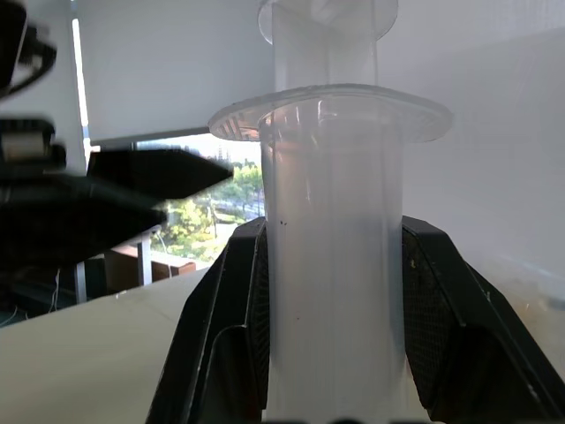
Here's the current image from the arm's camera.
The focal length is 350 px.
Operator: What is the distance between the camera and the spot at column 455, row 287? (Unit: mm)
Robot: Approximately 62 mm
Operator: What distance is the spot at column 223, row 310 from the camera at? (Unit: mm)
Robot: Approximately 63 mm
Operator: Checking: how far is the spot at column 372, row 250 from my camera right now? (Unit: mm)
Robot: Approximately 76 mm
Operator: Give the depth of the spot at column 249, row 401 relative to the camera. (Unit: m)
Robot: Approximately 0.067 m
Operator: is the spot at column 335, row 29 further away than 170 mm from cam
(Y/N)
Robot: N
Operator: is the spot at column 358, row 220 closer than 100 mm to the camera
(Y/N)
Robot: Y
